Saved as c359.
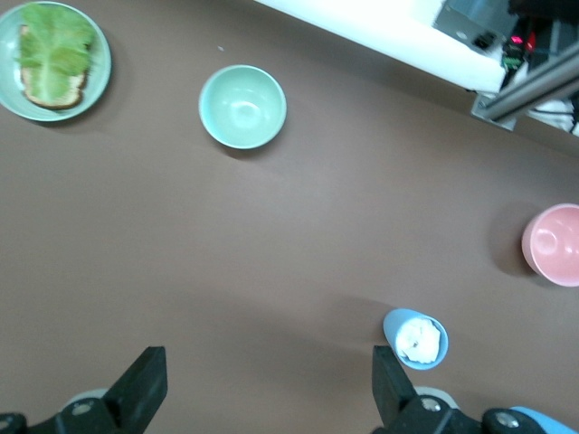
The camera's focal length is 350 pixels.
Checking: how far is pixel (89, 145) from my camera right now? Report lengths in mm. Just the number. 598
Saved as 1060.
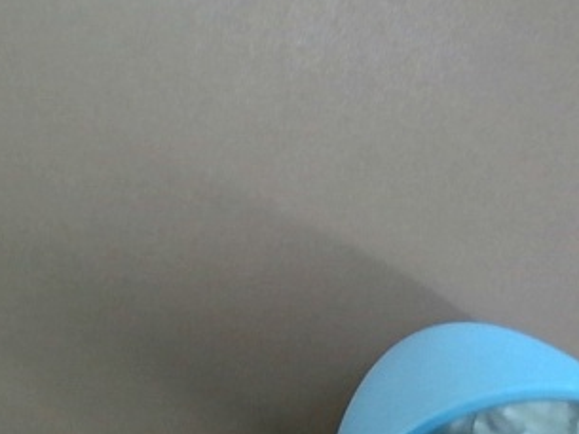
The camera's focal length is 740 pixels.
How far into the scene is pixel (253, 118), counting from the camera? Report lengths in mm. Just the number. 221
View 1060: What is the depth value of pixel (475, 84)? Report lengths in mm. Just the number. 215
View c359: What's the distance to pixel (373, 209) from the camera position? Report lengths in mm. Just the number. 616
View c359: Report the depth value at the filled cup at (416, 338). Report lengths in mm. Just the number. 544
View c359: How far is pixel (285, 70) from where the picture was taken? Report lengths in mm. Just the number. 616
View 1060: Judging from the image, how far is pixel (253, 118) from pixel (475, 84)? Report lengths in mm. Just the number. 67
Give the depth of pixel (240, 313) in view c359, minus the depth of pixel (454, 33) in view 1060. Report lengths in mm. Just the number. 387
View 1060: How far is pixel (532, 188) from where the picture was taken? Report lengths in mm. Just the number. 216
